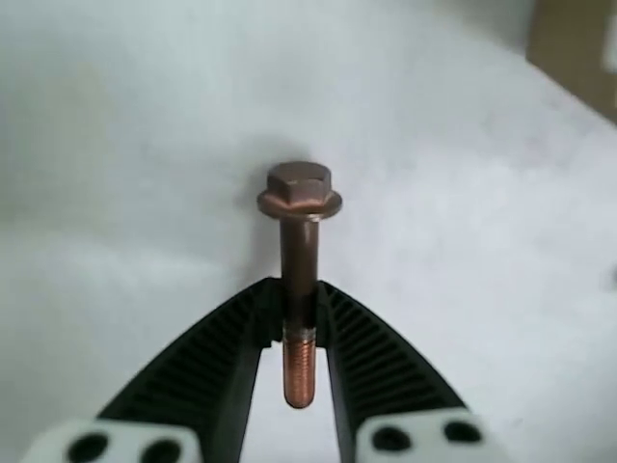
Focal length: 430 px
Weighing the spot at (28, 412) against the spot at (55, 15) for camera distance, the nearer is the spot at (55, 15).
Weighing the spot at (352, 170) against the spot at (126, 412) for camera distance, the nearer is the spot at (126, 412).
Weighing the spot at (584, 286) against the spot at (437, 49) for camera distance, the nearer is the spot at (437, 49).
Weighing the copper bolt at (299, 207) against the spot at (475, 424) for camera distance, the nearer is the spot at (475, 424).
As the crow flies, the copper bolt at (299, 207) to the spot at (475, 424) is fifty-eight millimetres.
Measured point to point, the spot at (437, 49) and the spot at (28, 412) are one hundred ninety-seven millimetres apart.
